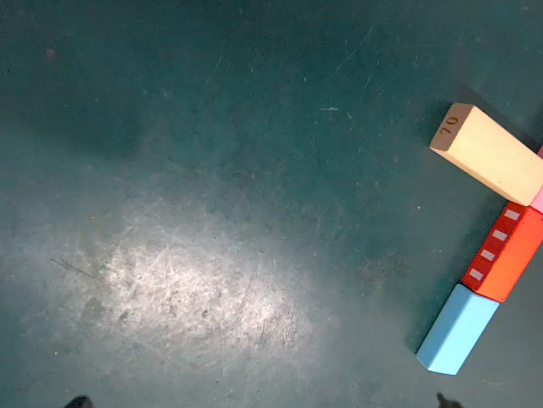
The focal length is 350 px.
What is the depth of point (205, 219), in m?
0.17
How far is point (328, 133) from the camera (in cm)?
16.9
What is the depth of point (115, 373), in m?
0.18
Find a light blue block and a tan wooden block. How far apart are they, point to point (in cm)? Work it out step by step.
Light blue block: at (468, 310), depth ≈ 21.9 cm
Tan wooden block: at (472, 142), depth ≈ 17.7 cm
Offset in the image plane ≈ 9.1 cm
Depth offset = 21.9 - 17.7 = 4.2 cm
Straight-line distance = sqrt(offset in the image plane^2 + depth offset^2) = sqrt(9.1^2 + 4.2^2) = 10.0 cm
